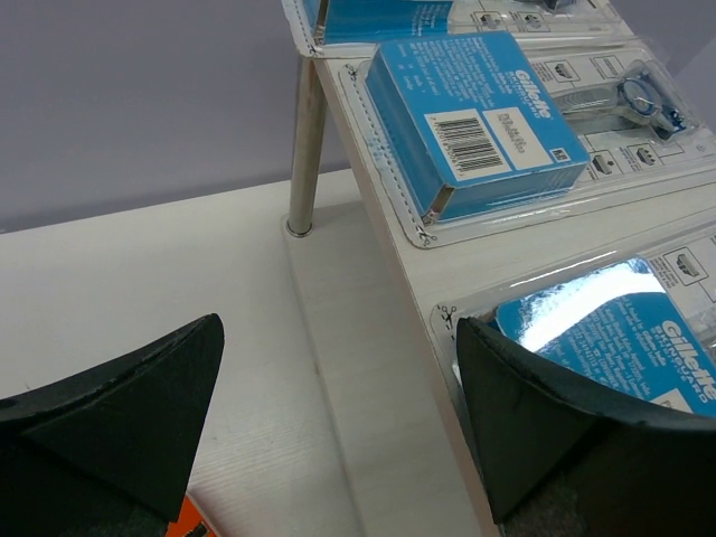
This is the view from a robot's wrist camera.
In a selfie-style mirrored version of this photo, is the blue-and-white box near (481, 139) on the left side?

yes

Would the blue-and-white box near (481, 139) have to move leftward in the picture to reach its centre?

yes

